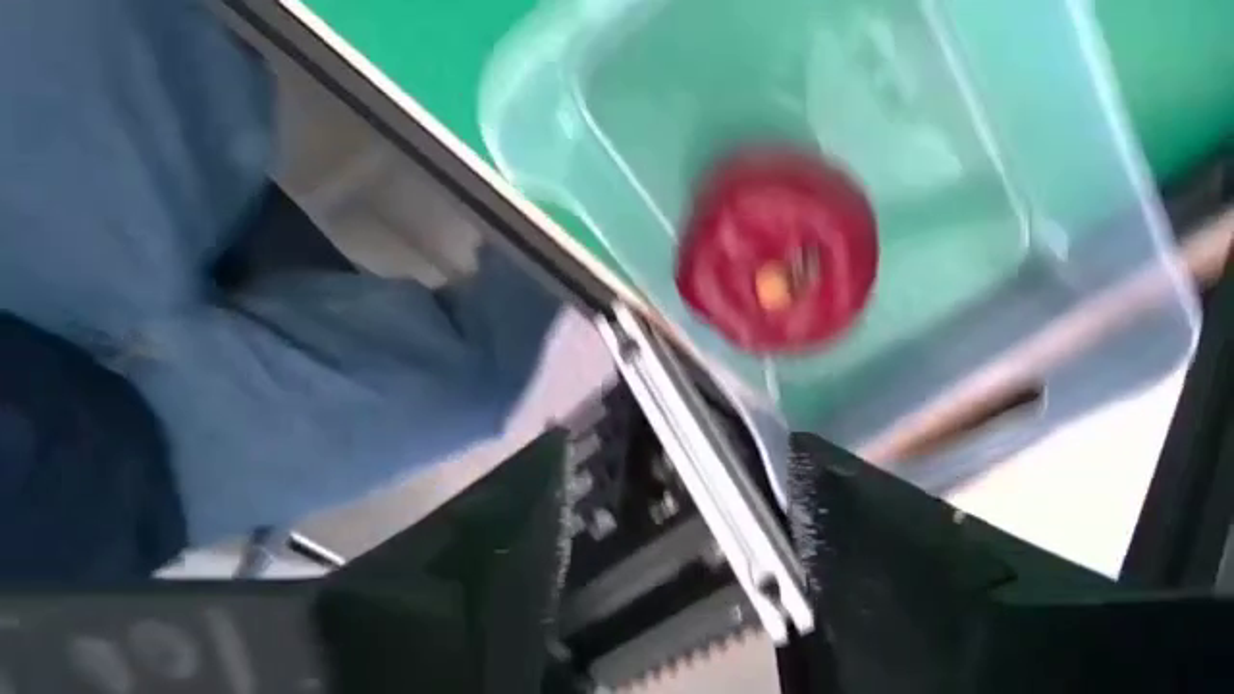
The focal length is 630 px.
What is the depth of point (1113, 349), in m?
0.239
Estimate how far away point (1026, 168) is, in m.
0.234
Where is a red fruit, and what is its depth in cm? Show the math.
Location: (776, 251)
Endpoints: (686, 221), (875, 283)
Size in the image = √((875 − 686)² + (283 − 221)²) = 199 px
Actual size ≈ 5.7 cm
Depth = focal length × actual size / size in the image = 630 × 5.7 / 199 = 18.0 cm
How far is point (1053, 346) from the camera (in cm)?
23.9
